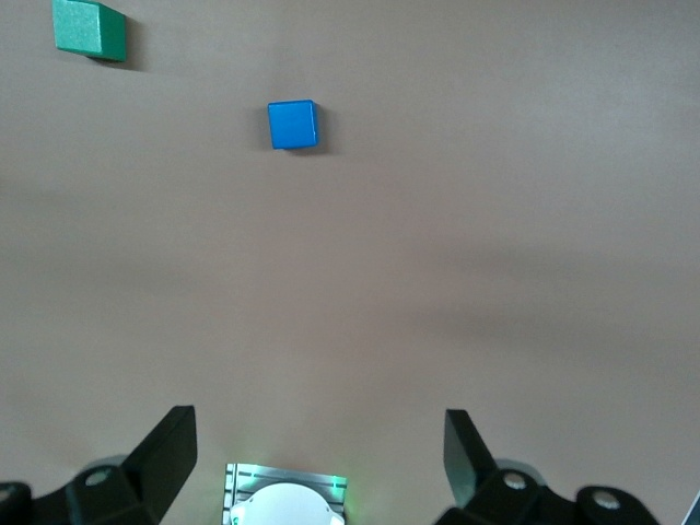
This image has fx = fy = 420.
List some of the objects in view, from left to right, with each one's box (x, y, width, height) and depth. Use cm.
1. green block: [52, 0, 75, 61]; 44.0 cm
2. blue cube: [268, 100, 51, 49]; 47.0 cm

